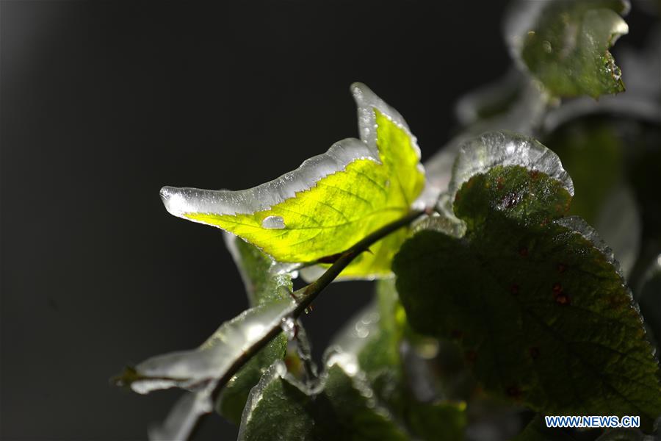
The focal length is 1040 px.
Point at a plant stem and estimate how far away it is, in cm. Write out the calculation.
Location: (313, 292)
Endpoints: (211, 394), (421, 210)
Size in pixels = sqrt((421 - 211)^2 + (394 - 210)^2) = 279 px
Physical size ≈ 5.4 cm
Depth = focal length * physical size / size in pixels = 1040 * 5.4 / 279 = 20.1 cm
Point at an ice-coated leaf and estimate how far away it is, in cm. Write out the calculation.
Location: (324, 196)
Endpoints: (170, 212), (421, 167)
Size in pixels = sqrt((421 - 170)^2 + (212 - 167)^2) = 255 px
Physical size ≈ 5.0 cm
Depth = focal length * physical size / size in pixels = 1040 * 5.0 / 255 = 20.4 cm
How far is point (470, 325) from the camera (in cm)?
21.6
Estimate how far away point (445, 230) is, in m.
0.22
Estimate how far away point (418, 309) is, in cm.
22.0
